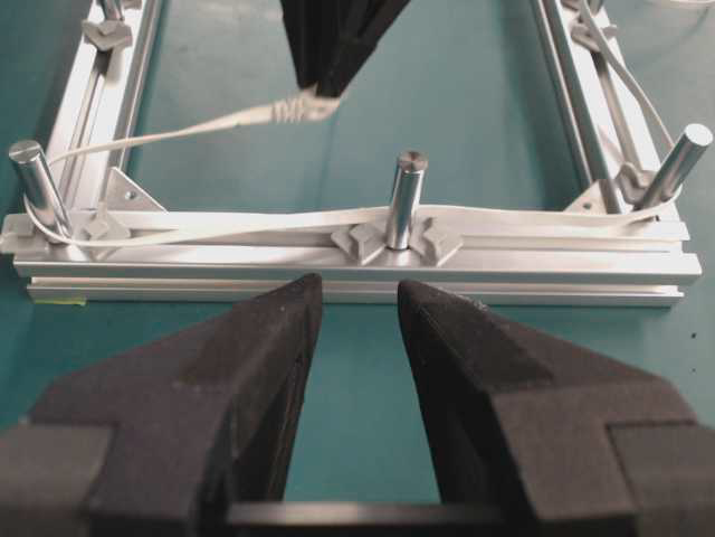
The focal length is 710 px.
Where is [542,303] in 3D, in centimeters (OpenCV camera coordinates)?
(9.4, 1.9, 33.8)

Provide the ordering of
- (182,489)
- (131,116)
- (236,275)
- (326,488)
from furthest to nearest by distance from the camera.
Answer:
(131,116) → (236,275) → (326,488) → (182,489)

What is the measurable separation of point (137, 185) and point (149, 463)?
0.32 metres

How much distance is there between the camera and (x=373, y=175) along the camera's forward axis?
37.9 cm

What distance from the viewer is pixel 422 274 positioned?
0.32m

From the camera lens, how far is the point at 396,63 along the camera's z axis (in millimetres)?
431

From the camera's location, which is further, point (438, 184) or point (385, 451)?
point (438, 184)

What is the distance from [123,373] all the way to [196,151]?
0.31m

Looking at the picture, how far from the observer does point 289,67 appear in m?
0.42

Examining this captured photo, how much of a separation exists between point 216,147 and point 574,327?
8.11 inches

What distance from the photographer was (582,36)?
1.345ft

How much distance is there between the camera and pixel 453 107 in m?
0.41

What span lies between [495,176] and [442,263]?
91 mm

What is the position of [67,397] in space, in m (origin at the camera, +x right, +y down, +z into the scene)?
(-0.030, 0.014, 0.077)

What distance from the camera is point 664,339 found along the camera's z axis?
0.33 m

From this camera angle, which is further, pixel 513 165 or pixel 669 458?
pixel 513 165

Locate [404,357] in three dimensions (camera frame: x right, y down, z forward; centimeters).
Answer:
(2.7, 4.2, 31.8)

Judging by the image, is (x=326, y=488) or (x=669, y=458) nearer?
(x=669, y=458)

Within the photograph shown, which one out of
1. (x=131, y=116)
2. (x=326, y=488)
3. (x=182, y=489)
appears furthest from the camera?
(x=131, y=116)

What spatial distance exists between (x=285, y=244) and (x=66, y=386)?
0.805ft

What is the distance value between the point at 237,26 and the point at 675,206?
10.92 inches

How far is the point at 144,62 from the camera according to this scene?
1.325 feet

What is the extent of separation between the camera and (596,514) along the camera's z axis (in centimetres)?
6.1
